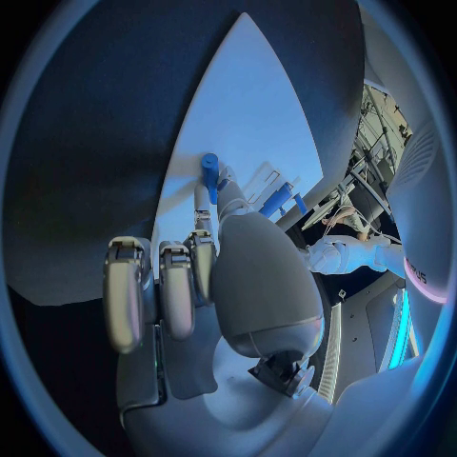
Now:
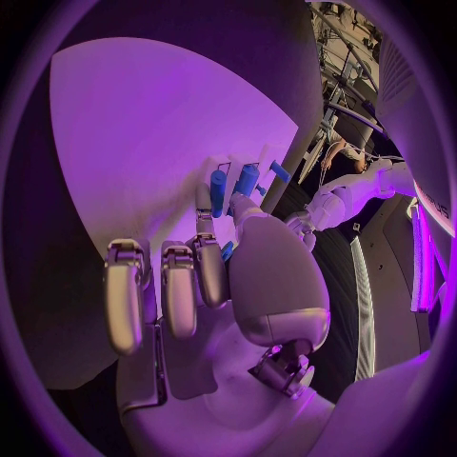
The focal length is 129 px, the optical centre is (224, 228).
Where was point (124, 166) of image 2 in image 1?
[231, 124]
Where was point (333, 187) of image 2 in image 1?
[335, 240]
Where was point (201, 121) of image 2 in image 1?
[278, 134]
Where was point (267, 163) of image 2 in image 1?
[294, 191]
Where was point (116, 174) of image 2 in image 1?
[224, 124]
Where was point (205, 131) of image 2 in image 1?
[276, 142]
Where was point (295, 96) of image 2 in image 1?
[330, 152]
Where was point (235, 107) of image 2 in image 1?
[296, 138]
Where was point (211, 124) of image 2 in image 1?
[281, 140]
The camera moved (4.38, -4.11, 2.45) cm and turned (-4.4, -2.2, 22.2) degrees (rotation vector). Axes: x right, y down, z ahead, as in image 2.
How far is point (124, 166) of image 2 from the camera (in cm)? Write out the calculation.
Match in image 1: (231, 124)
Lens distortion: too large to triangulate
Depth ≈ 6.2 cm
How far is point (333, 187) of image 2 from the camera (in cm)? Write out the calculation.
Match in image 1: (335, 240)
Lens distortion: too large to triangulate
Depth ≈ 31.3 cm
